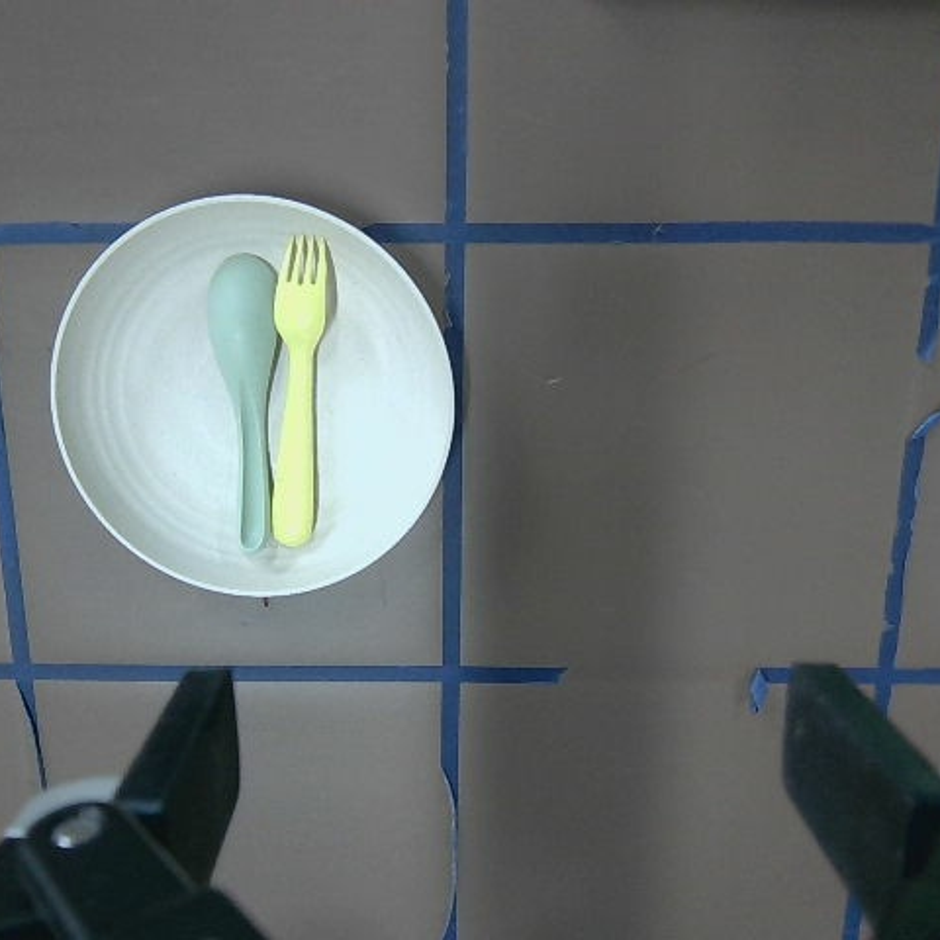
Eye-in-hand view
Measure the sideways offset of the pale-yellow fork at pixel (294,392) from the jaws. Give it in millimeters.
left: 93 millimeters
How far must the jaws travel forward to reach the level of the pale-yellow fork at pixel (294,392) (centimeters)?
approximately 31 centimeters
